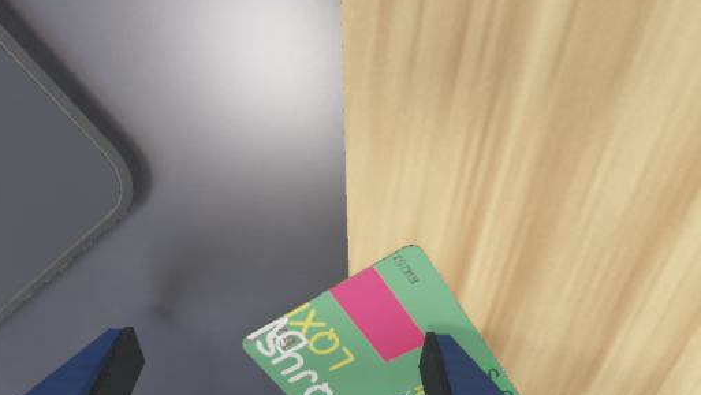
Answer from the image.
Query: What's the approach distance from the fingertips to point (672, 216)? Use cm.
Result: 0.6
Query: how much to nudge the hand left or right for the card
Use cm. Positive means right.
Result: 2.4
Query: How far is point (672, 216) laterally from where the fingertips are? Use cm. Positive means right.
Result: 8.3
